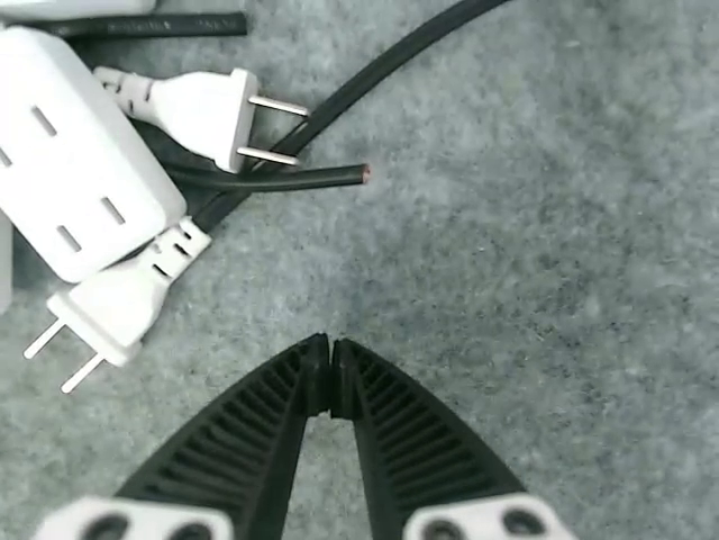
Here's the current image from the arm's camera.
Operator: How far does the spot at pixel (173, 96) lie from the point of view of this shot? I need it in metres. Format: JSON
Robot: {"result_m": 0.123}
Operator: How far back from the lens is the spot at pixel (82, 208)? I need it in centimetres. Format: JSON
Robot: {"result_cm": 11.4}
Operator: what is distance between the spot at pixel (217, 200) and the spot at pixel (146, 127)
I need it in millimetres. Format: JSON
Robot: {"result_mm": 26}
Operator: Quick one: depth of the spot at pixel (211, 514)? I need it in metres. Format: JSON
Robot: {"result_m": 0.073}
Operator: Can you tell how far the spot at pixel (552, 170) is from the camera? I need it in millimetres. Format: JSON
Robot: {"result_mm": 139}
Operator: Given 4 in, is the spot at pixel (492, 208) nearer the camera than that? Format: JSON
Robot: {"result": false}
